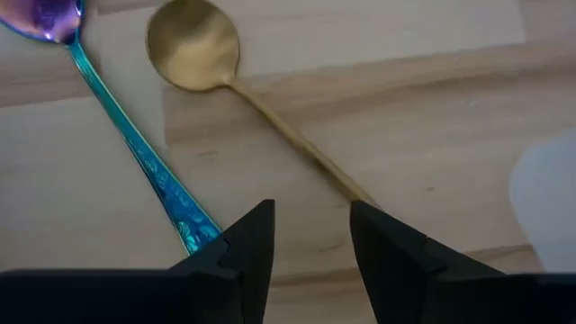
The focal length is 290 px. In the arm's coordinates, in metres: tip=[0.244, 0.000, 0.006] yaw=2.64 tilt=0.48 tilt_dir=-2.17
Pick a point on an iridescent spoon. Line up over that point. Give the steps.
Iridescent spoon: at (45, 19)
Where the gripper would land: (310, 213)
Error right in the image ≈ -0.123 m
Error up in the image ≈ 0.090 m
Image right, in the arm's axes = (cos(yaw), sin(yaw)) = (cos(2.64), sin(2.64)) = (-0.877, 0.481)
Image up, in the arm's axes = (-sin(yaw), cos(yaw)) = (-0.481, -0.877)
Move = error right * image right + error up * image up = -0.123 * (-0.877, 0.481) + 0.090 * (-0.481, -0.877) = (0.065, -0.138) m
Goal = tip + move = (0.244, 0.000) + (0.065, -0.138) = (0.309, -0.138) m
Distance to move = sqrt(0.065^2 + (-0.138)^2) = 0.153 m
Lined up to begin with (within 0.02 m)? 0.153 >= 0.02, so no
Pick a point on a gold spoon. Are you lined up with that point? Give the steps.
Gold spoon: at (193, 43)
Where the gripper would land: (310, 213)
Error right in the image ≈ -0.054 m
Error up in the image ≈ 0.078 m
Image right, in the arm's axes = (cos(yaw), sin(yaw)) = (cos(2.64), sin(2.64)) = (-0.877, 0.481)
Image up, in the arm's axes = (-sin(yaw), cos(yaw)) = (-0.481, -0.877)
Move = error right * image right + error up * image up = -0.054 * (-0.877, 0.481) + 0.078 * (-0.481, -0.877) = (0.010, -0.094) m
Goal = tip + move = (0.244, 0.000) + (0.010, -0.094) = (0.254, -0.094) m
Distance to move = sqrt(0.010^2 + (-0.094)^2) = 0.095 m
Lined up (within 0.02 m)? 0.095 >= 0.02, so no
